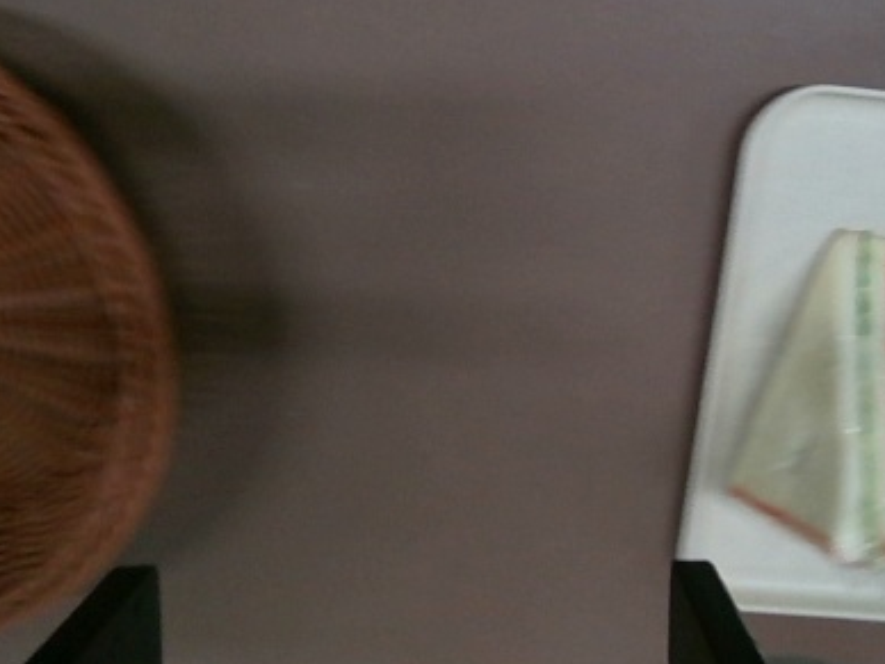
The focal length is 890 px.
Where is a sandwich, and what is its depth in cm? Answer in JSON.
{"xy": [849, 398], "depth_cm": 40.3}
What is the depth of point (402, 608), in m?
0.46
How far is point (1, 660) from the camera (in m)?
0.46
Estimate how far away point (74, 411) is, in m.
0.41
